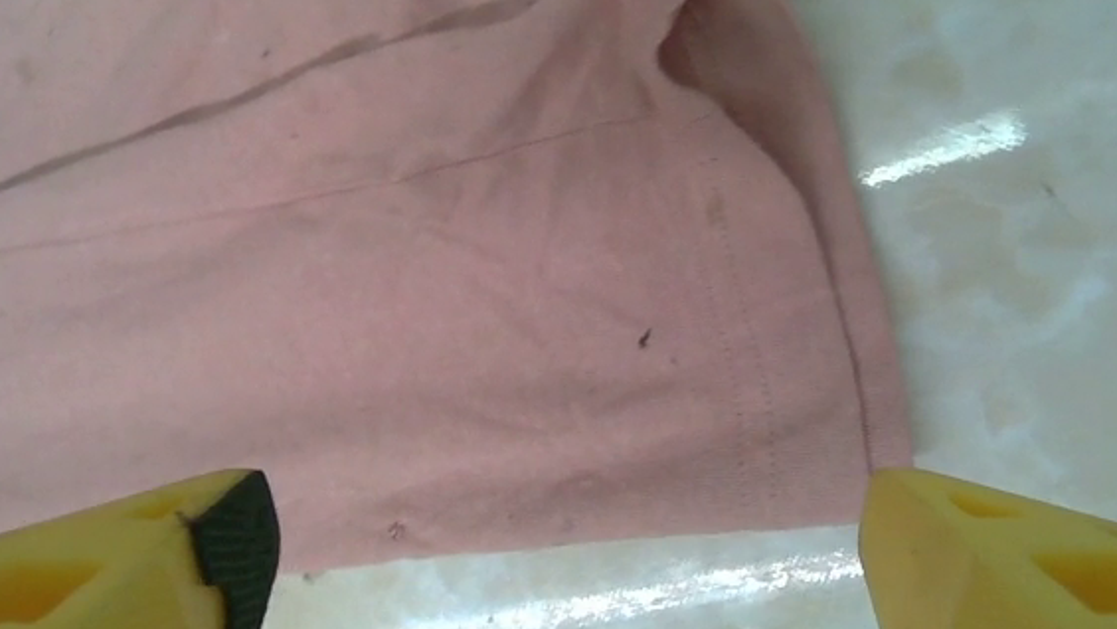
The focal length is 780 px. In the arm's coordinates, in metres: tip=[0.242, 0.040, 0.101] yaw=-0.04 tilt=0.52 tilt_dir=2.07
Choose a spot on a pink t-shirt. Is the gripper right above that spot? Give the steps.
Pink t-shirt: pixel (426, 283)
Spot straight below the gripper: (677, 362)
Error right in the image ≈ -0.064 m
Error up in the image ≈ 0.016 m
Image right, in the arm's axes = (cos(yaw), sin(yaw)) = (cos(-0.04), sin(-0.04)) = (0.999, -0.040)
Image up, in the arm's axes = (-sin(yaw), cos(yaw)) = (0.040, 0.999)
Move = error right × image right + error up × image up = -0.064 × (0.999, -0.040) + 0.016 × (0.040, 0.999) = (-0.063, 0.019) m
New position = tip + move = (0.242, 0.040) + (-0.063, 0.019) = (0.179, 0.059) m
Length of the move = √((-0.063)² + 0.019²) = 0.066 m
Lined up (within 0.02 m)? 0.066 ≥ 0.02, so no
